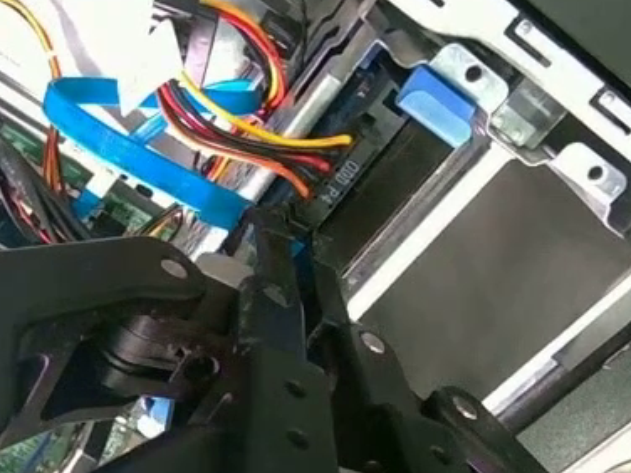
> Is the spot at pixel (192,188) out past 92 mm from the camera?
Yes
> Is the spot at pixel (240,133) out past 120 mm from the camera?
Yes
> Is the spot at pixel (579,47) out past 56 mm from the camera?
Yes
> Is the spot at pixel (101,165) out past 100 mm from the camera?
Yes
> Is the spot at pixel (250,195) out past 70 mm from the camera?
Yes
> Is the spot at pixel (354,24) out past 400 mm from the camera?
No
